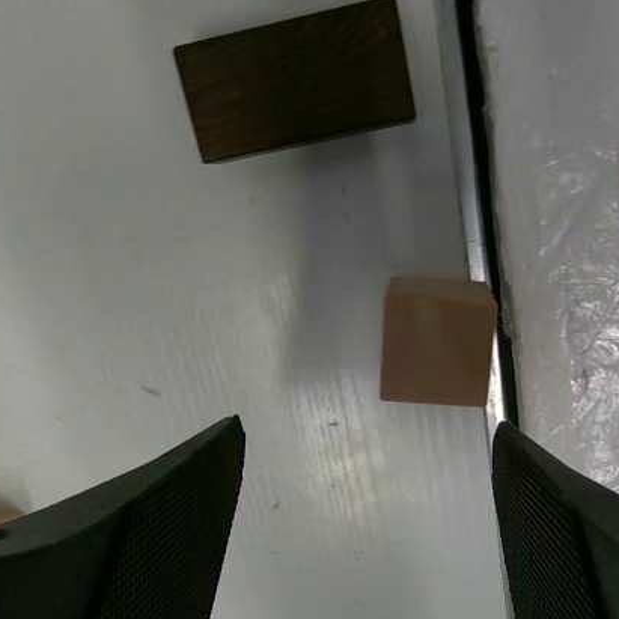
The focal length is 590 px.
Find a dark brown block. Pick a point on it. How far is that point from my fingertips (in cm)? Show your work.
Where the fingertips would meet: pixel (364, 430), depth ≈ 14.9 cm
Dark brown block: pixel (318, 77), depth ≈ 15.2 cm
Ahead = object depth - fingertip depth = 15.2 - 14.9 = 0.3 cm
Right of the fingertips ≈ -1.2 cm
Down from the fingertips ≈ -9.1 cm
Distance = sqrt(ahead^2 + right^2 + down^2) = sqrt(0.3^2 + (-1.2)^2 + (-9.1)^2) = 9.2 cm
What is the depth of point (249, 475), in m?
0.20
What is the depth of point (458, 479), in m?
0.20
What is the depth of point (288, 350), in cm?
19.0
